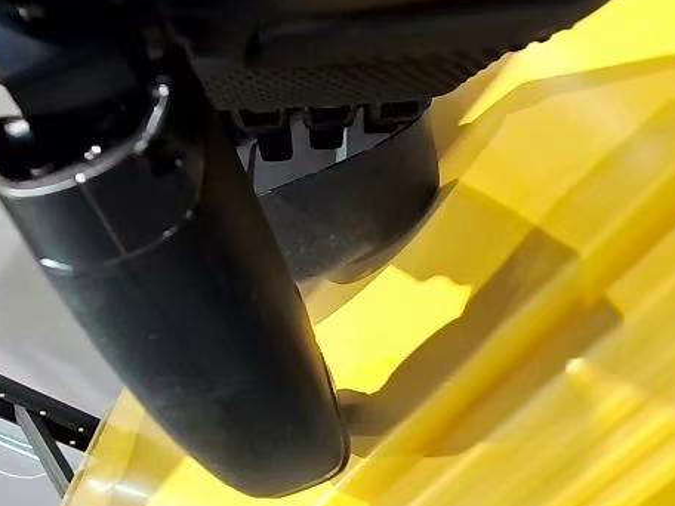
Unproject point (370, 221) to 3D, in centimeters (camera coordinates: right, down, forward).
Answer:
(1.0, -1.0, 14.2)

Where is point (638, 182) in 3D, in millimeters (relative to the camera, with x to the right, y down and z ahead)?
(64, -15, 104)

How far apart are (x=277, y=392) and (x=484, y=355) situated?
0.184 feet

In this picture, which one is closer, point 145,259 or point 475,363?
point 145,259

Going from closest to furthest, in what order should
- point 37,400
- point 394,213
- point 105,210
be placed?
point 105,210, point 394,213, point 37,400

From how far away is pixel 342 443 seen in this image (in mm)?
85

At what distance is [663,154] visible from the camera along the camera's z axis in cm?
10.4

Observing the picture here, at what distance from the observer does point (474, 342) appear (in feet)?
0.354

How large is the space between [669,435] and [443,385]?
0.132 feet

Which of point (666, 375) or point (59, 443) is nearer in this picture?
point (666, 375)

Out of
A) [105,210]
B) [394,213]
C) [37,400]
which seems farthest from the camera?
[37,400]

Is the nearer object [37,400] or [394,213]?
[394,213]

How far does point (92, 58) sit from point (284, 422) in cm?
5.6

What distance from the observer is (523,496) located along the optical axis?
0.088 metres

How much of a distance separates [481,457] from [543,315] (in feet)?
0.109

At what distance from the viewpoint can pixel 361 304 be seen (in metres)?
0.162

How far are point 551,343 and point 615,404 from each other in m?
0.016

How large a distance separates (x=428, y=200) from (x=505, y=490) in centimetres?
9.1

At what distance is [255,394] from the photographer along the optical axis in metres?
0.064

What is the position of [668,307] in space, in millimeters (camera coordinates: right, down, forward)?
(60, 10, 87)

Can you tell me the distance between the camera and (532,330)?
0.333 feet

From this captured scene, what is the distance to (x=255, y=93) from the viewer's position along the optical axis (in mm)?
59

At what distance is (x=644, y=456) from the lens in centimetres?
8.4
